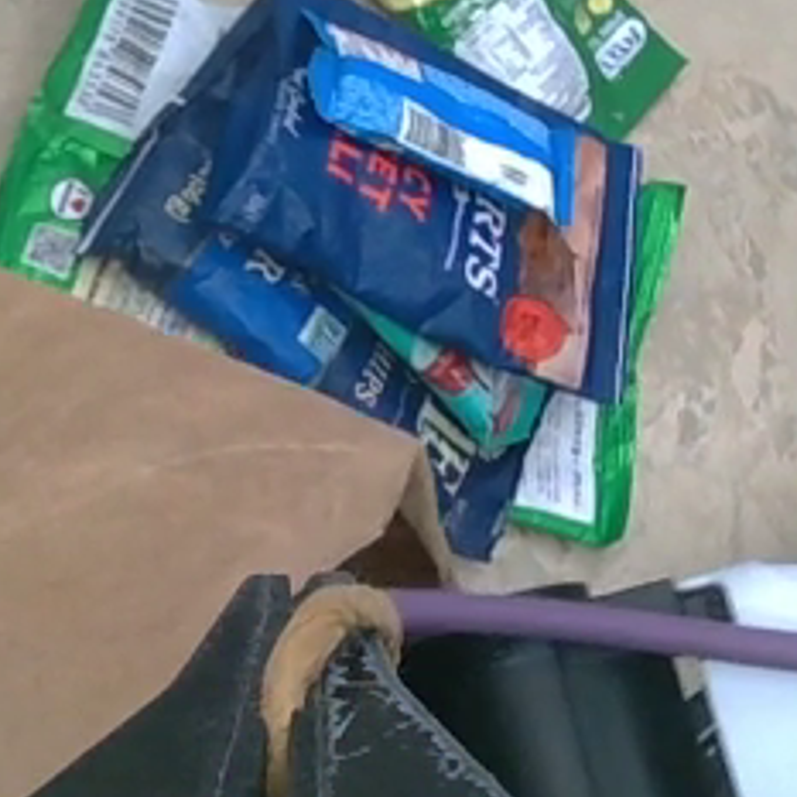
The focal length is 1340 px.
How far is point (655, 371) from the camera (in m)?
0.638
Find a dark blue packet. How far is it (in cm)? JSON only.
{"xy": [466, 268], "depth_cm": 52.7}
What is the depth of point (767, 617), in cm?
24.6
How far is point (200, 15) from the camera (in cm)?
56.3
